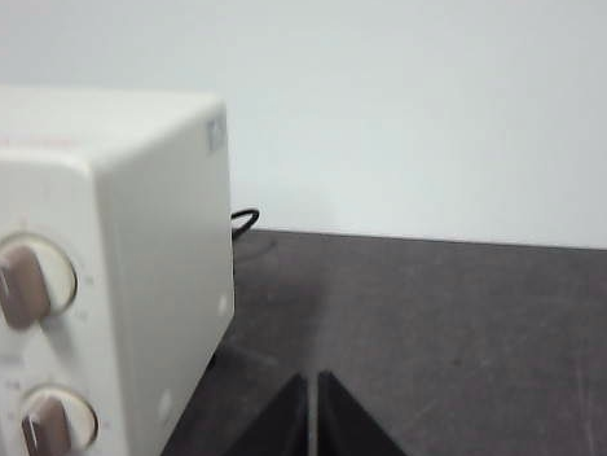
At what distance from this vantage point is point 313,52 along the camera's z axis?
0.672 meters

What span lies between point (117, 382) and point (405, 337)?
0.301m

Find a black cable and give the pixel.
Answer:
(245, 218)

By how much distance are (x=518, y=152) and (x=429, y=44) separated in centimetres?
16.2

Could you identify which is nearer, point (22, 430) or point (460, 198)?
point (22, 430)

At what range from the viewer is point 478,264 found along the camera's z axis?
26.15 inches

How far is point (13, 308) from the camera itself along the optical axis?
0.768 ft

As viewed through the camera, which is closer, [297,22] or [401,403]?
[401,403]

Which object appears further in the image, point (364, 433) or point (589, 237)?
point (589, 237)

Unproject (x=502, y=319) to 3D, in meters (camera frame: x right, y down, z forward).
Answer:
(0.187, 0.086, 0.542)

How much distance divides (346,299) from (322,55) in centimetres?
28.5

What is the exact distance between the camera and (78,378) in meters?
0.265

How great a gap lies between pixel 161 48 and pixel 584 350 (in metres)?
0.548

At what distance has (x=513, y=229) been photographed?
0.717 meters

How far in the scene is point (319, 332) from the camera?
0.514 meters

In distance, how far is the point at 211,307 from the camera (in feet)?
1.341

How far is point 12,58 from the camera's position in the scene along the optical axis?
0.717 meters

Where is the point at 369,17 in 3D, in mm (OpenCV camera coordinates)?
(73, -231, 652)
